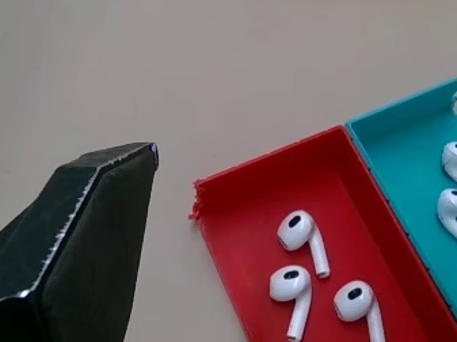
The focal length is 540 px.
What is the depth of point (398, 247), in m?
0.22
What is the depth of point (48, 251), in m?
0.06
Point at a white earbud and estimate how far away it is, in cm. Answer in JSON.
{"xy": [354, 299], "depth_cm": 21.8}
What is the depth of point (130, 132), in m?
0.25
